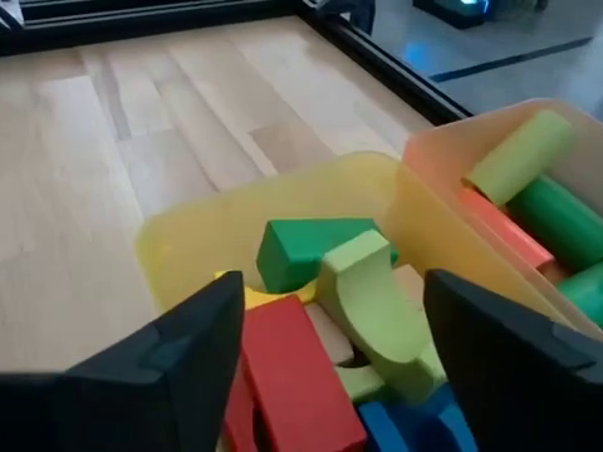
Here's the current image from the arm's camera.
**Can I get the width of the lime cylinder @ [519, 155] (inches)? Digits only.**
1.1

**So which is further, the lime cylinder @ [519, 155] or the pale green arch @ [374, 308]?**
lime cylinder

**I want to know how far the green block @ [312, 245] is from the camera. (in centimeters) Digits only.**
18.3

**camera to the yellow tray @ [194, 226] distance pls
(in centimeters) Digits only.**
17.2

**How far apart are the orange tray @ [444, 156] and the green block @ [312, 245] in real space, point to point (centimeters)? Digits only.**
10.5

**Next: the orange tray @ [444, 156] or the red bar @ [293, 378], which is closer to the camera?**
red bar

